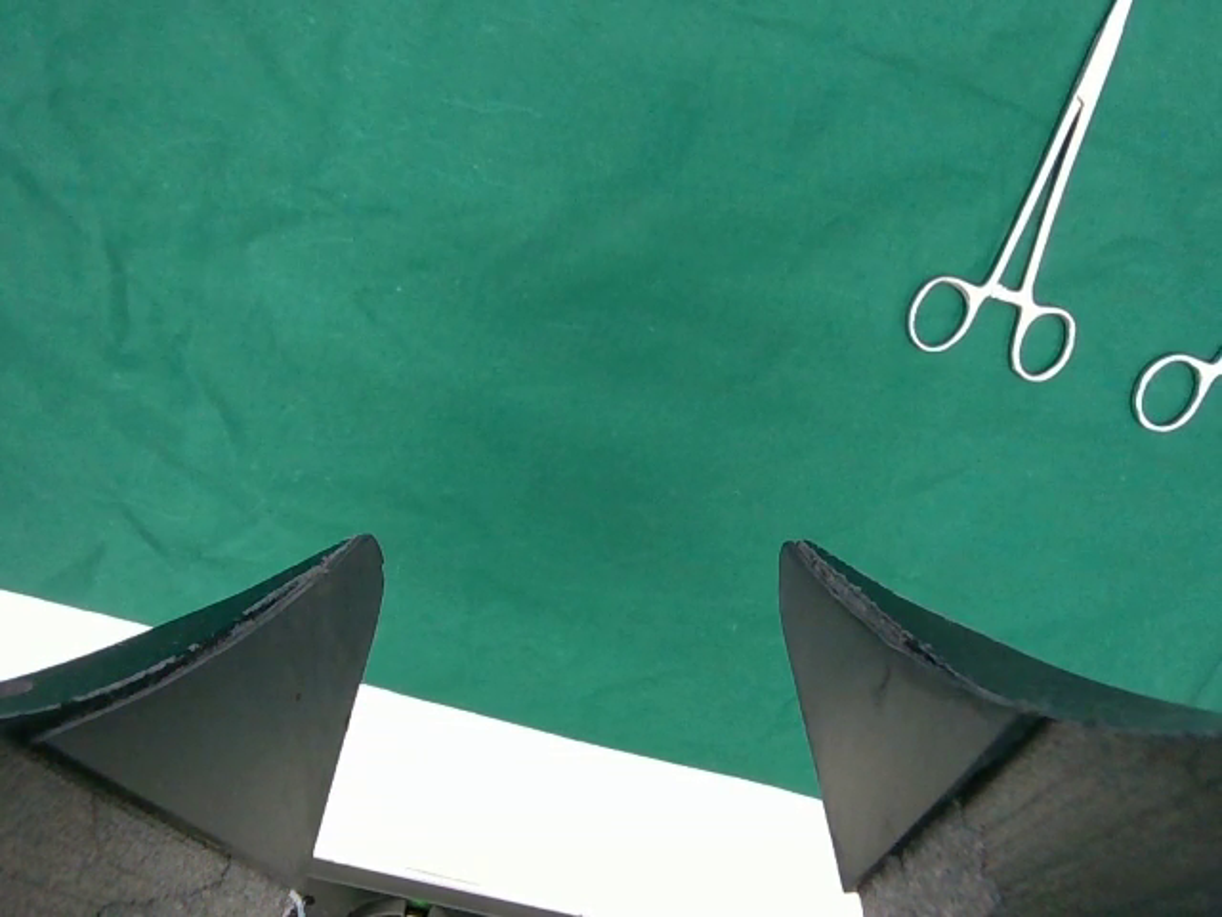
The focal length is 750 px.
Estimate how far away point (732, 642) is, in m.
0.32
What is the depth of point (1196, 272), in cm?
28.1
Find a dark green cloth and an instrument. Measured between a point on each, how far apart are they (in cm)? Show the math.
Dark green cloth: at (524, 291), depth ≈ 27.6 cm
Instrument: at (1207, 373), depth ≈ 29.2 cm
Offset in the image plane ≈ 26.8 cm
Depth offset = 29.2 - 27.6 = 1.6 cm
Straight-line distance = sqrt(offset in the image plane^2 + depth offset^2) = sqrt(26.8^2 + 1.6^2) = 26.8 cm
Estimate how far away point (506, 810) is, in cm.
34.5
